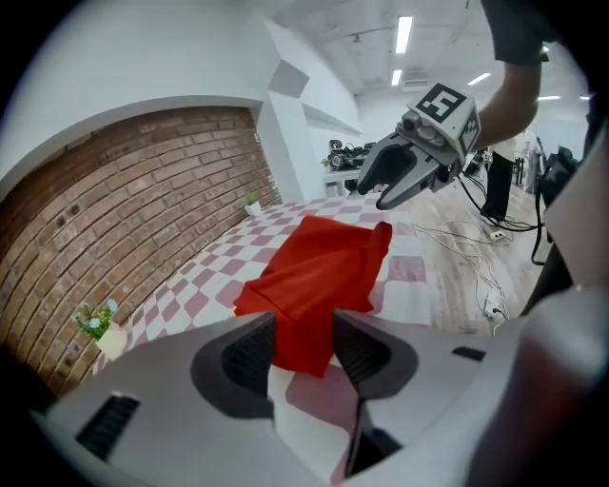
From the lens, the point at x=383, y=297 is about 0.200m away.
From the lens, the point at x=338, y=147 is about 2.048m away.
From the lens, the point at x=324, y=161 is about 1.481m away.
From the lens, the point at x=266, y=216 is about 0.717m away.
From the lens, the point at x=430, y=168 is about 0.134m away.
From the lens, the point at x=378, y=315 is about 0.179m away.
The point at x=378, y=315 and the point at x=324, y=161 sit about 1.659m from each other.
